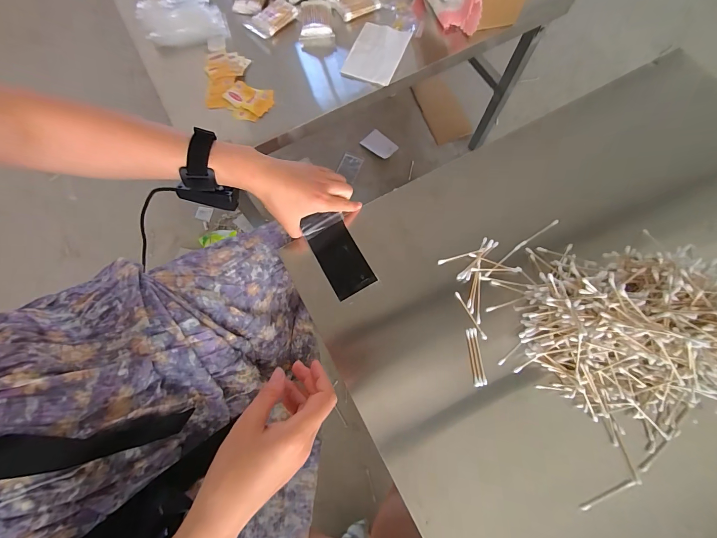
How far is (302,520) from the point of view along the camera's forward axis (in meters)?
0.385

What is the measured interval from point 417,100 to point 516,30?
21.31 inches

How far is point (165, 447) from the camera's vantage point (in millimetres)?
376

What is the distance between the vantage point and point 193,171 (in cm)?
35.7

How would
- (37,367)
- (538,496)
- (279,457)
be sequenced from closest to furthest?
(279,457), (37,367), (538,496)

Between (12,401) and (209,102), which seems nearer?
(12,401)

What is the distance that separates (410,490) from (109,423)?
343 mm

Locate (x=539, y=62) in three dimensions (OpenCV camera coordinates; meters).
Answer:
(0.653, -0.744, 1.169)

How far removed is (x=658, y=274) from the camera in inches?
15.33

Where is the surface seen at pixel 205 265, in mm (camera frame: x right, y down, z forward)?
(-213, -4, 452)

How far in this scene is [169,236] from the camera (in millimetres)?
995

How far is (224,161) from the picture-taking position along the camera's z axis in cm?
36.4

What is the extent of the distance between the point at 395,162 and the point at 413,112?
0.242m

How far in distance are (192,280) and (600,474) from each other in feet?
1.855

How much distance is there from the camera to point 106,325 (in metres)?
0.370

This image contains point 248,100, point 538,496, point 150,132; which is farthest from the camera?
point 248,100

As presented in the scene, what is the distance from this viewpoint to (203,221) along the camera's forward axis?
1027mm

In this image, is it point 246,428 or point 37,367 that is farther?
point 37,367

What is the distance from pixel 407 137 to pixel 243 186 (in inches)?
36.23

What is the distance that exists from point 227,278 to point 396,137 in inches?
36.08

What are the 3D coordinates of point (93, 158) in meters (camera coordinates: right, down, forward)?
(-0.264, -0.110, 0.323)

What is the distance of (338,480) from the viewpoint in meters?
0.857

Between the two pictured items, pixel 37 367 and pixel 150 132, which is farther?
pixel 150 132
